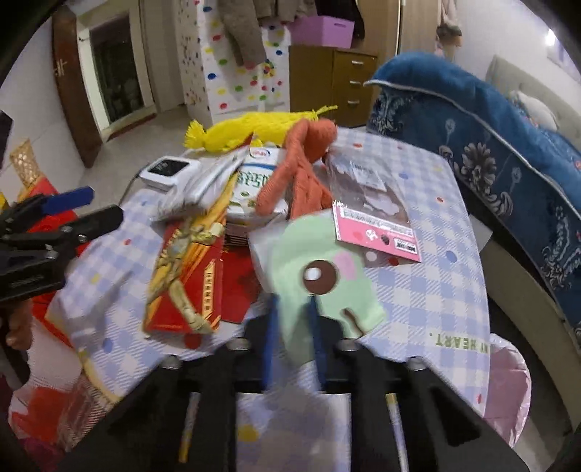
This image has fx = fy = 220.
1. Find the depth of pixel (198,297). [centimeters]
11.9
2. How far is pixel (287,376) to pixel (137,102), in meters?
3.752
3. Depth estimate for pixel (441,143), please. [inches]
15.3
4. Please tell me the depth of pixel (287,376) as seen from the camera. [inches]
4.9
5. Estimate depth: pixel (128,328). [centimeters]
13.7
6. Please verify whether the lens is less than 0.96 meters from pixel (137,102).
No.
